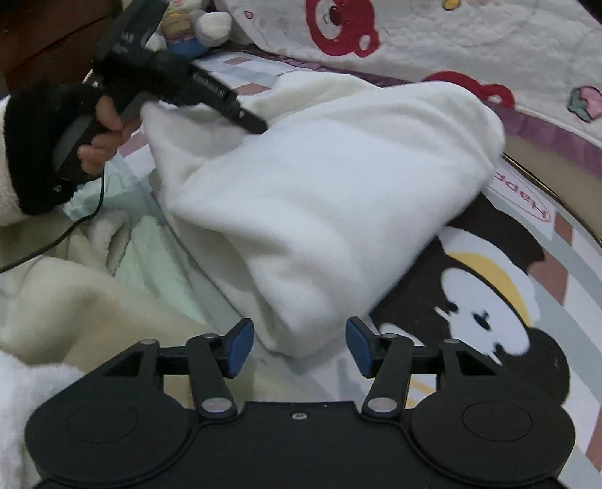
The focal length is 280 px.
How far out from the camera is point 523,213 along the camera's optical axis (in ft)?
1.02

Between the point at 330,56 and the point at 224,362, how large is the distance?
2.301 feet

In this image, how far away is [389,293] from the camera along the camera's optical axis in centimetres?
25.1

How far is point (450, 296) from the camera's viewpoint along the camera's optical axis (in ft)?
0.81

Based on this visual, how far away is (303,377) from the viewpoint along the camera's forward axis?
8.32 inches

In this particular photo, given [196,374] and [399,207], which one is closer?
[196,374]

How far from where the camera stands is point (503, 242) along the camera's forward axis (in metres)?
0.28

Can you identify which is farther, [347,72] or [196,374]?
[347,72]

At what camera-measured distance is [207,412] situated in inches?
2.12

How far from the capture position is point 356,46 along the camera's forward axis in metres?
0.48

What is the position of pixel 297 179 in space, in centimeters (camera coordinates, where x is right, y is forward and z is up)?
(0.0, 19.2, 5.8)

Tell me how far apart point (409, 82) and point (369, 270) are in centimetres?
48.8

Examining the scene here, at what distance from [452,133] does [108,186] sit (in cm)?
45.8

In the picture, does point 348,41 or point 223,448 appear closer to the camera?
point 223,448

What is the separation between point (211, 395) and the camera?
6.1 cm

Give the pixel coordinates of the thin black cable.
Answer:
(51, 246)

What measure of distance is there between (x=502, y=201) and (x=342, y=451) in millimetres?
418

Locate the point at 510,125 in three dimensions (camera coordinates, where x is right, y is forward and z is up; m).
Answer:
(0.372, 0.348, 0.239)
